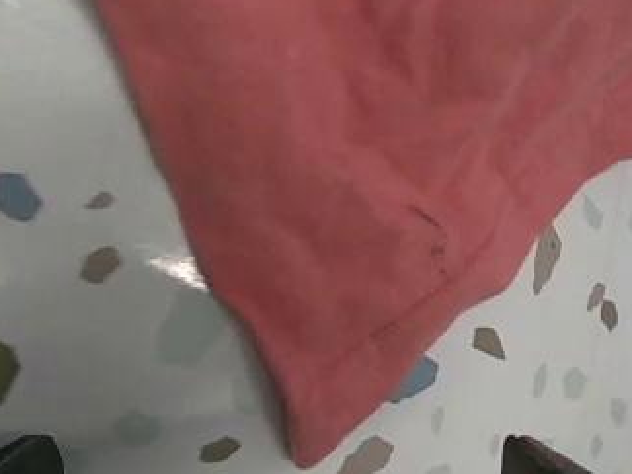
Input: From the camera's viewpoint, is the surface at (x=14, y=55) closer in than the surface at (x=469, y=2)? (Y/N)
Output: Y
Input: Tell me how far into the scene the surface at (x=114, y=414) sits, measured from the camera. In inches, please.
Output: approx. 6.1 inches
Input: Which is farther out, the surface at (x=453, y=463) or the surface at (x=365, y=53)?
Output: the surface at (x=453, y=463)
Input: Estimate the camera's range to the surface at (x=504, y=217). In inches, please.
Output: approx. 8.2 inches
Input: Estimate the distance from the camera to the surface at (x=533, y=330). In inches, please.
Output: approx. 9.3 inches
